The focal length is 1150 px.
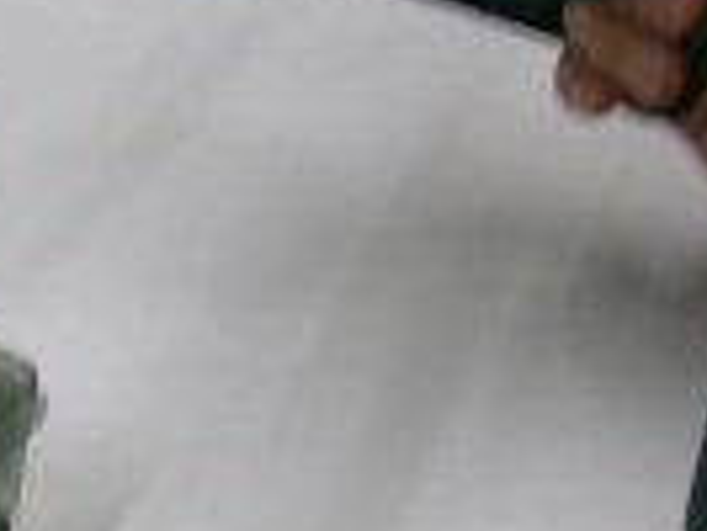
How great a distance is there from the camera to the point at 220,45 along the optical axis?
424mm

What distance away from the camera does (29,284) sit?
298mm

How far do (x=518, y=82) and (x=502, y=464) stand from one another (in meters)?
0.198

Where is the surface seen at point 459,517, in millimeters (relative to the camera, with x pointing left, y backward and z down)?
(-24, -276, 59)

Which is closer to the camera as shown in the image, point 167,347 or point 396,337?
point 167,347

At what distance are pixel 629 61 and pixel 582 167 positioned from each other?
0.131 meters

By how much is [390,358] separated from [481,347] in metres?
0.028

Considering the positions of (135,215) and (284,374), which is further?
(135,215)

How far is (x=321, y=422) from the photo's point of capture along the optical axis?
0.287 meters

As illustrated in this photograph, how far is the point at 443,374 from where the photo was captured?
0.314m

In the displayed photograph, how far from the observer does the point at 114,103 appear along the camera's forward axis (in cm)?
37.7

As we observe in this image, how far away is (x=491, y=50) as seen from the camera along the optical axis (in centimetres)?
47.0

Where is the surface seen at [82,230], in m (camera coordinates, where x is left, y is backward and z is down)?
(0.077, -0.321, -0.010)

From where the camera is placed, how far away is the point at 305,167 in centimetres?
37.4

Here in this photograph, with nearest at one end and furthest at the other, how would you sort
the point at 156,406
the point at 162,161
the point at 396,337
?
1. the point at 156,406
2. the point at 396,337
3. the point at 162,161

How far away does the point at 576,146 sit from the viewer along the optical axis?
1.402 feet

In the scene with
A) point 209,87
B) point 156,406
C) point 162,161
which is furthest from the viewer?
point 209,87

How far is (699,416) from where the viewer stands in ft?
1.077

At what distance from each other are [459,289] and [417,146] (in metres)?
0.074

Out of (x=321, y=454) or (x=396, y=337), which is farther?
(x=396, y=337)

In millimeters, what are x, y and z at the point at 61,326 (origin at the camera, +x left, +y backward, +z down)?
(75, -289, 15)

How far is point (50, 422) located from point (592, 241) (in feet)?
0.625
